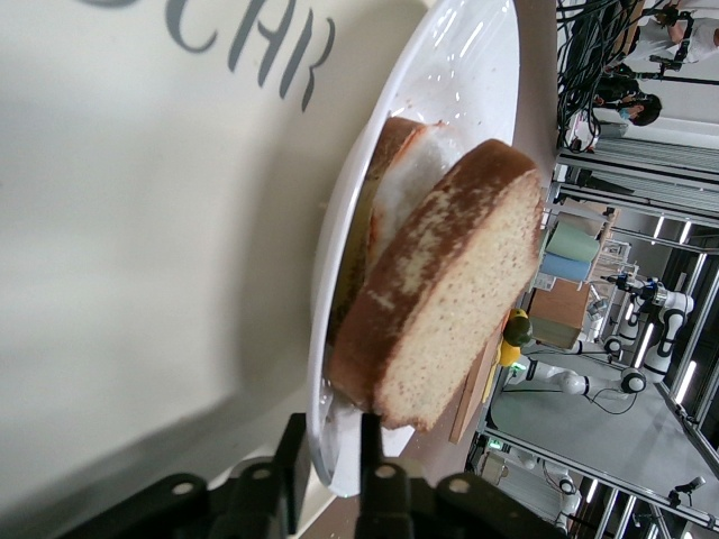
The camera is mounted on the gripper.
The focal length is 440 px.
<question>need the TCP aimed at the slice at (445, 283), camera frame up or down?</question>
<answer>Up.</answer>
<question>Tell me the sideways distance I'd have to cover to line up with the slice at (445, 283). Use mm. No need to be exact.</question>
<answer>35 mm to the right.</answer>
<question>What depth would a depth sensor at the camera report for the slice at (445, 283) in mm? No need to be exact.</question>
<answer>Approx. 133 mm.</answer>
